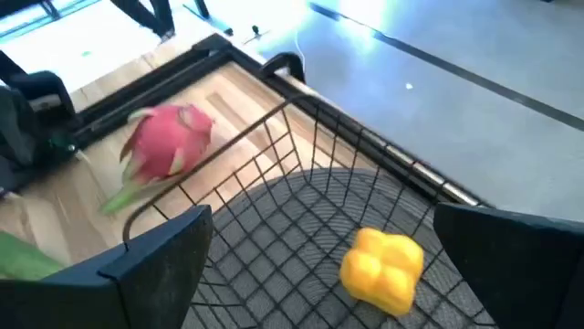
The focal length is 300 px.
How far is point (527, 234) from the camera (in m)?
0.073
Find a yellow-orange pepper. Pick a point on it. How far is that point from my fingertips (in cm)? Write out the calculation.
Where the fingertips would meet: pixel (326, 216), depth ≈ 10.9 cm
Yellow-orange pepper: pixel (381, 265), depth ≈ 25.3 cm
Forward = object depth − fingertip depth = 25.3 − 10.9 = 14.4 cm
Right of the fingertips ≈ 6.1 cm
Down from the fingertips ≈ 6.7 cm
Straight-line distance = √(forward² + right² + down²) = √(14.4² + 6.1² + 6.7²) = 17.0 cm
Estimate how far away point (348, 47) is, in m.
1.974
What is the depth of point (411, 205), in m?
0.355
